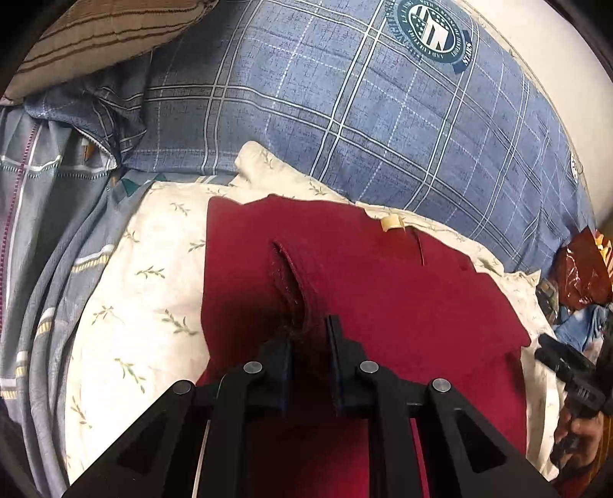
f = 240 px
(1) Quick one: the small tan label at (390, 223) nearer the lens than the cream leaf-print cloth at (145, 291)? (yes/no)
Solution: No.
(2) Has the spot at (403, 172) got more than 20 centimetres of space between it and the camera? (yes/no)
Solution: Yes.
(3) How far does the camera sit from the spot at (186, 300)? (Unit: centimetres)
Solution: Around 15.6 centimetres.
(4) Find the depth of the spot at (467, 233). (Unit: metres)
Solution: Around 0.385 metres.
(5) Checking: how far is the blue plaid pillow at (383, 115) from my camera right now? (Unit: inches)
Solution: Around 10.7 inches.
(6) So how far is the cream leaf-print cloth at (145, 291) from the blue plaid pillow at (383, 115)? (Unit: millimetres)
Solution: Around 345 millimetres.
